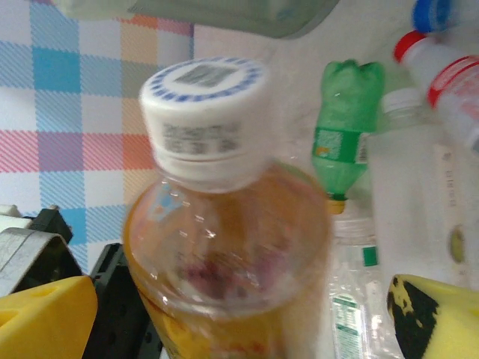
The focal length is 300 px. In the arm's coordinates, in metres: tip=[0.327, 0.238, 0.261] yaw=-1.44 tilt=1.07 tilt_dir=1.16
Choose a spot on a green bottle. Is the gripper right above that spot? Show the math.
Green bottle: at (343, 134)
Where the gripper would land: right of the picture
Offset right in the picture ≈ -0.112 m
Offset up in the picture ≈ 0.080 m
Picture right, in the arm's axes = (cos(yaw), sin(yaw)) = (cos(-1.44), sin(-1.44)) = (0.130, -0.991)
Picture up, in the arm's axes = (-sin(yaw), cos(yaw)) = (0.991, 0.130)
Move = offset right × picture right + offset up × picture up = -0.112 × (0.130, -0.991) + 0.080 × (0.991, 0.130) = (0.065, 0.121) m
New position = tip + move = (0.327, 0.238) + (0.065, 0.121) = (0.392, 0.359) m
Length of the move = √(0.065² + 0.121²) = 0.137 m
Lined up (within 0.02 m)? 0.137 ≥ 0.02, so no
